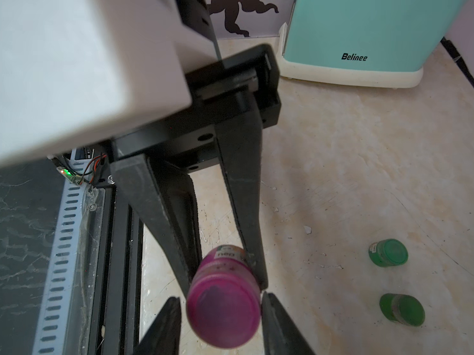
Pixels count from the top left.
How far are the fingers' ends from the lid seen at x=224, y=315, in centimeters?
0.3 centimeters
